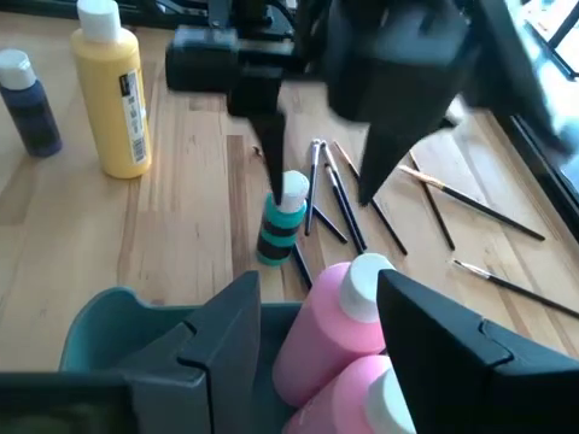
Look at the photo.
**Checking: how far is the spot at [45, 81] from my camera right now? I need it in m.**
0.456 metres.

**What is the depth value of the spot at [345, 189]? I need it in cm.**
44.0 centimetres.

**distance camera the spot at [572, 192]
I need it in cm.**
48.2 centimetres.

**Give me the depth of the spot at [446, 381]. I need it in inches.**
2.7 inches.

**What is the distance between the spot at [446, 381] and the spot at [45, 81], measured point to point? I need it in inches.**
21.0 inches.

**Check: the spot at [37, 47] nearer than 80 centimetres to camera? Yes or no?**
Yes.

